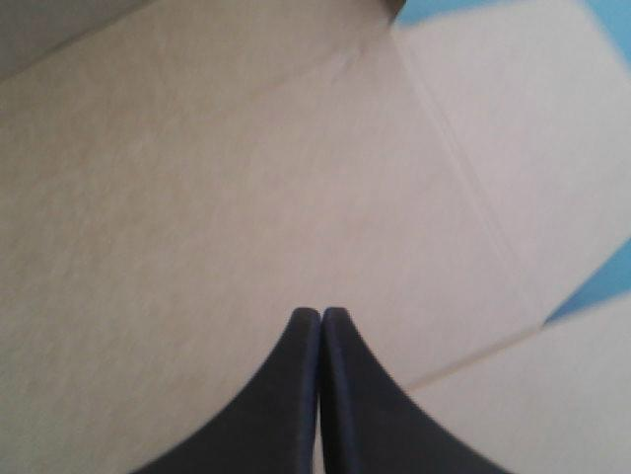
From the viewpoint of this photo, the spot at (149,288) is 11 inches away.
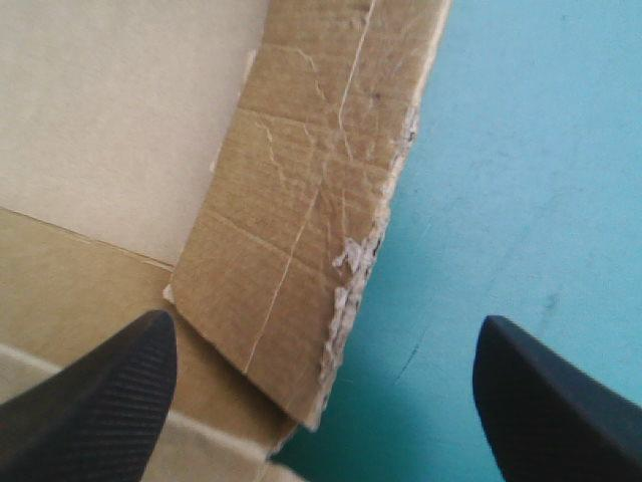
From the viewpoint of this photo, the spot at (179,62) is 10 inches away.
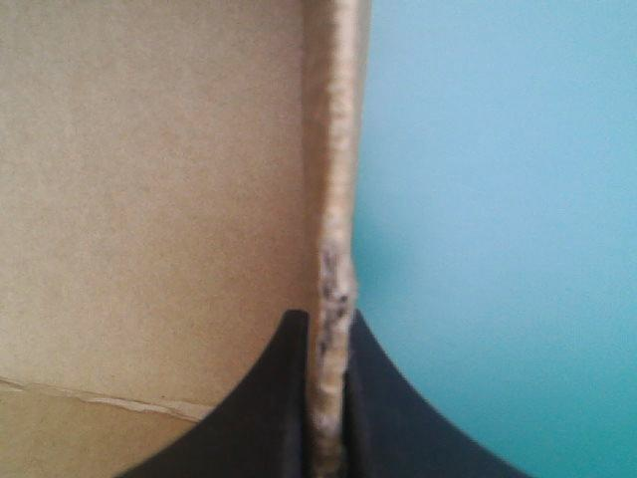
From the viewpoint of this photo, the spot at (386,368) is 4 inches away.
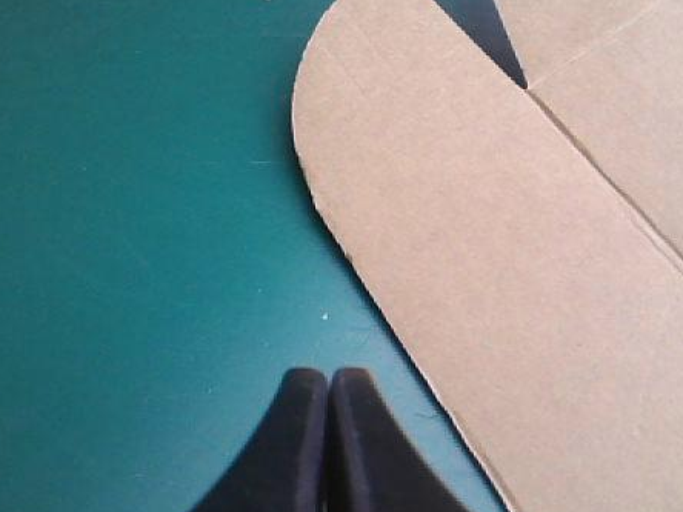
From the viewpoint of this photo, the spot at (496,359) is 11 inches away.
